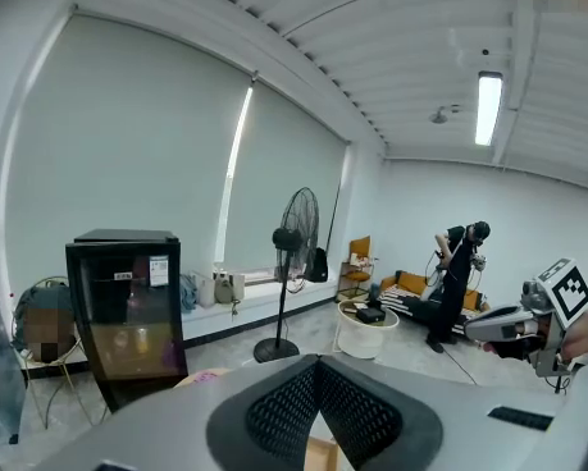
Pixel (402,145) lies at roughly 300.1 cm from the camera.
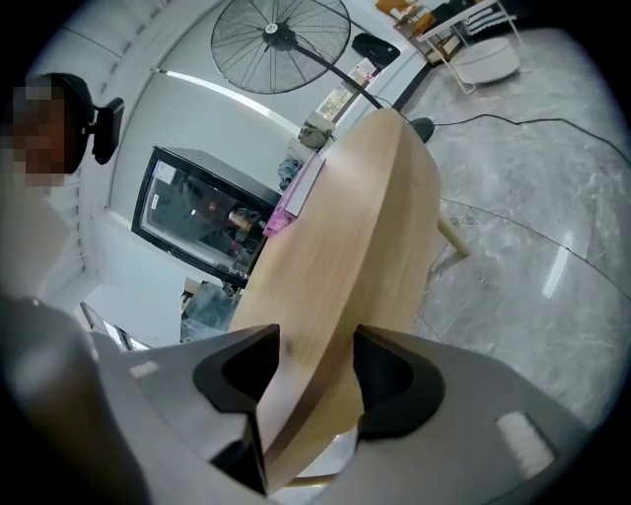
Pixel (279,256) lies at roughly 24.1 cm from the camera.
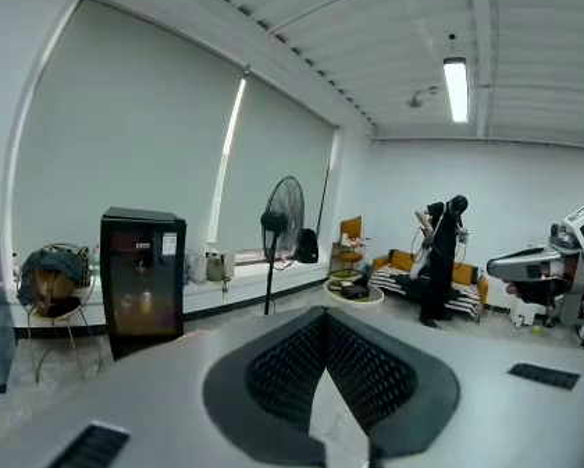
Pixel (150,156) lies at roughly 150.9 cm from the camera.
